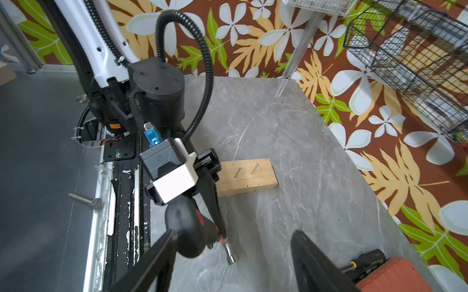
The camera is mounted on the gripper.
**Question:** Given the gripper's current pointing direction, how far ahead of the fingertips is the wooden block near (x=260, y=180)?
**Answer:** Approx. 299mm.

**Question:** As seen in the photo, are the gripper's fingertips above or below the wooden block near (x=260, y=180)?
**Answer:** Below.

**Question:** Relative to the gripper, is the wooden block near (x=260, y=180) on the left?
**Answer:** No.

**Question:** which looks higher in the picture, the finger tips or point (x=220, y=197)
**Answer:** Point (x=220, y=197).

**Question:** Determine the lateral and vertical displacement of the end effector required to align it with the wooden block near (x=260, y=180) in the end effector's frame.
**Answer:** Right by 73mm / down by 192mm.

